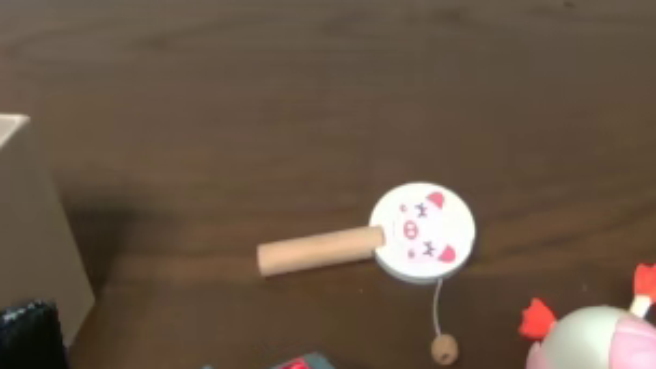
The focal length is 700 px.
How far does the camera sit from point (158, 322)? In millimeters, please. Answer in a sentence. The range from the camera to point (158, 322) is 322 millimeters.
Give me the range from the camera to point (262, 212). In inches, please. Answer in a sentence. In camera coordinates, point (262, 212) has a depth of 14.7 inches.
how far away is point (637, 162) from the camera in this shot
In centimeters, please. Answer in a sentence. The estimated depth of point (637, 162) from the camera is 38.2 centimeters.
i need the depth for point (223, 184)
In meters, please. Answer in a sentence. The camera sees point (223, 184) at a depth of 0.393 meters.
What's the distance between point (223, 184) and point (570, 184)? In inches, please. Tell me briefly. Straight-line distance, point (223, 184) to point (570, 184): 7.5 inches.
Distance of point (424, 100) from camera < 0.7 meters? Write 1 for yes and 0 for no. 1
